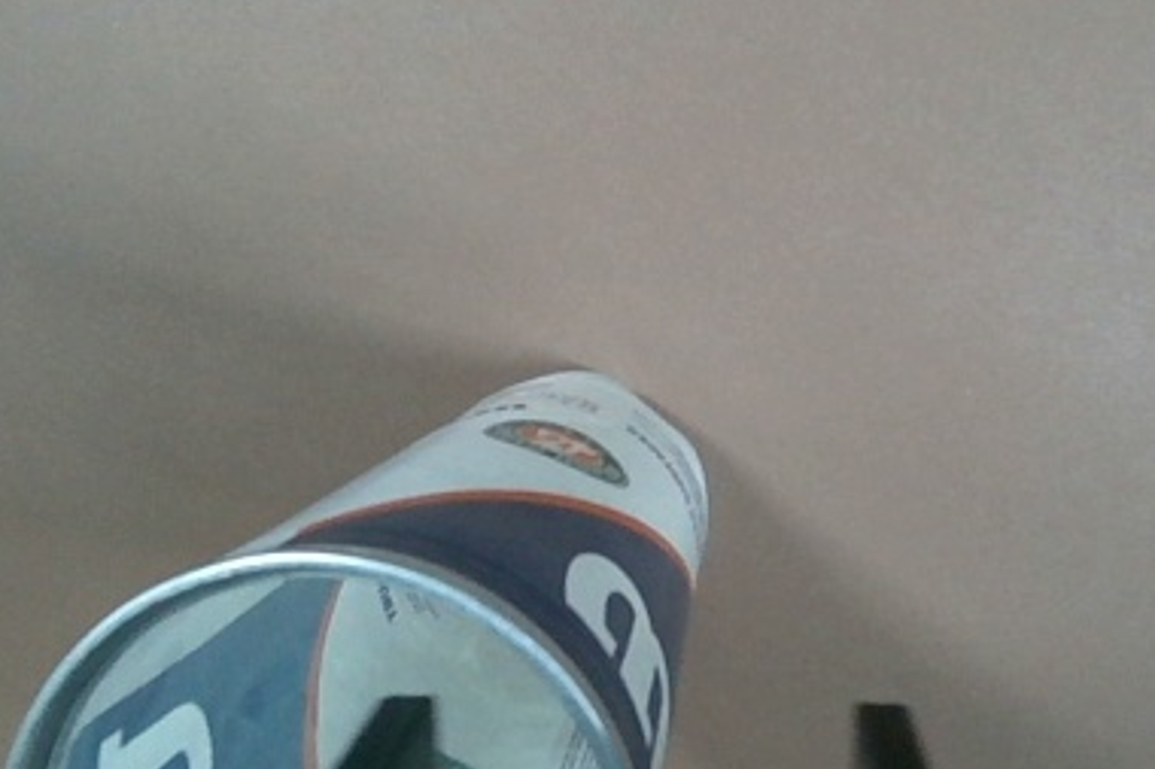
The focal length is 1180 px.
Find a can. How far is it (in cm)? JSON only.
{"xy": [503, 572], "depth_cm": 15.1}
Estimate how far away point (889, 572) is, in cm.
33.7
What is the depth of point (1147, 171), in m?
0.33
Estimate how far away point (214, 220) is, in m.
0.33
